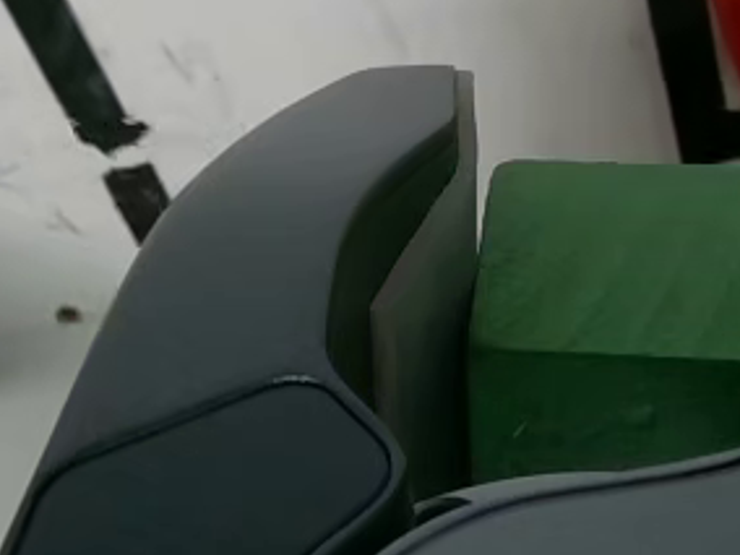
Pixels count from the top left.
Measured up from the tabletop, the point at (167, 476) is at 24.6 centimeters.
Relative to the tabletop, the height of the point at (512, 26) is 0.0 centimeters.
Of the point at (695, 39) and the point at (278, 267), the point at (695, 39) is lower.
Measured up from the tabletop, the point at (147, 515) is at 24.9 centimeters.
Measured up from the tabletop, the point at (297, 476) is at 24.7 centimeters.
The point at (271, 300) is 23.0 centimeters above the tabletop.
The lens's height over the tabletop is 29.6 centimeters.
